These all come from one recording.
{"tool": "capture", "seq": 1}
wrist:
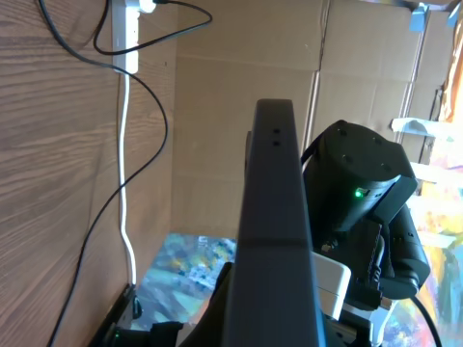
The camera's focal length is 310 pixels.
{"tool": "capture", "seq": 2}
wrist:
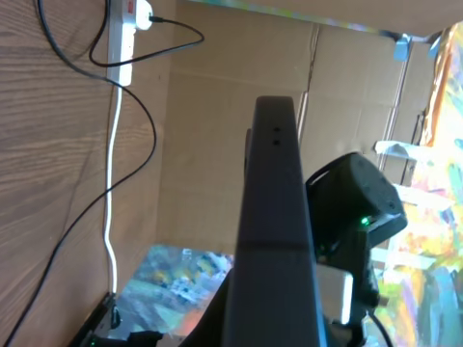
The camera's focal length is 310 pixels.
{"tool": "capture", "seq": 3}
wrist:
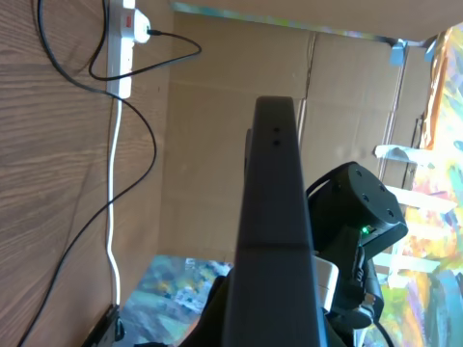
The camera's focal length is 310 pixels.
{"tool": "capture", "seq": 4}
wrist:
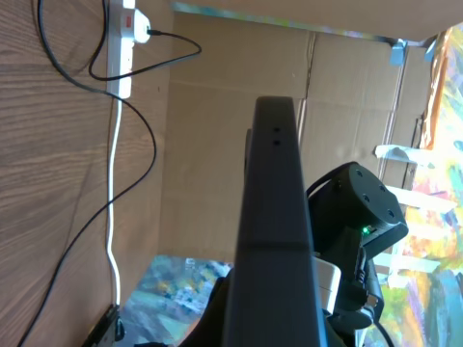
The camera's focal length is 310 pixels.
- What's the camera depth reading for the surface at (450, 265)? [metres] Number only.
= 1.102
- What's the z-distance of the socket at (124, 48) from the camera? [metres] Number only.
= 0.582
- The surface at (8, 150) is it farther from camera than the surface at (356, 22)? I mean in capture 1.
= no
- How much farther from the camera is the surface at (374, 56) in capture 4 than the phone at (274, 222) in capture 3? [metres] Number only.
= 0.887
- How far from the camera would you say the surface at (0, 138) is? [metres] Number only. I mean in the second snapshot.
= 0.343
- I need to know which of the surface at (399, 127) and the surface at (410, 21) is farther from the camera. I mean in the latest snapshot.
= surface at (399, 127)
